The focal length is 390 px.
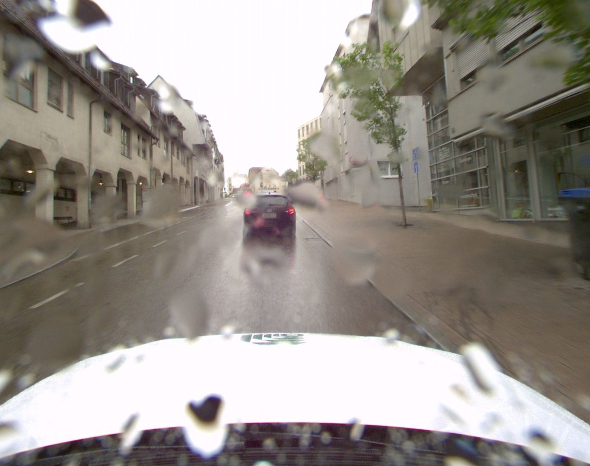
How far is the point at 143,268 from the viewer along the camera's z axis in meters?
7.96

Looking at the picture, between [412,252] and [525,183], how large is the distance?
6.37 metres

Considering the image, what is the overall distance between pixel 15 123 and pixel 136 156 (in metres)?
13.0

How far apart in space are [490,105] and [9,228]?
1917 centimetres

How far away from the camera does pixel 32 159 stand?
13.8 meters

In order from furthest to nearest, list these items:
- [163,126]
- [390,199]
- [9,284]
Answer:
[163,126] → [390,199] → [9,284]

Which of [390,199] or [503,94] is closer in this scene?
[503,94]

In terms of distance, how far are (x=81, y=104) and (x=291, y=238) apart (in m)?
12.3

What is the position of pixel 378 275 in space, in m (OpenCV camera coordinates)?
(1.40, 0.69, 6.90)

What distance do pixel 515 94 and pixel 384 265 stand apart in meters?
5.83

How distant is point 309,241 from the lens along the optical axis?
1199cm

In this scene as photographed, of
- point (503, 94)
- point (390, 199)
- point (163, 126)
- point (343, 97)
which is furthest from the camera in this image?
point (163, 126)

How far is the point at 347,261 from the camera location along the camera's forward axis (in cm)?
843

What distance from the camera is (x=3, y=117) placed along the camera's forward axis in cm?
1135

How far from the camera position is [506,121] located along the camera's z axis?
10400 mm

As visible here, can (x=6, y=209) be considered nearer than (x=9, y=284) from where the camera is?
No

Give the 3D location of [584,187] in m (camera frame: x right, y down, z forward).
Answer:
(4.04, -0.67, 5.75)

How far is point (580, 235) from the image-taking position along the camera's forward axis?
231 inches

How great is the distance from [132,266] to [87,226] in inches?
436

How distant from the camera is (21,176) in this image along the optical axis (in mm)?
17133

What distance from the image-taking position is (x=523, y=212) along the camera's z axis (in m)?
12.7

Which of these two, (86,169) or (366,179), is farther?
(366,179)

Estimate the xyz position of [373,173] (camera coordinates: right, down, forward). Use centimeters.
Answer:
(590, -452, 2971)
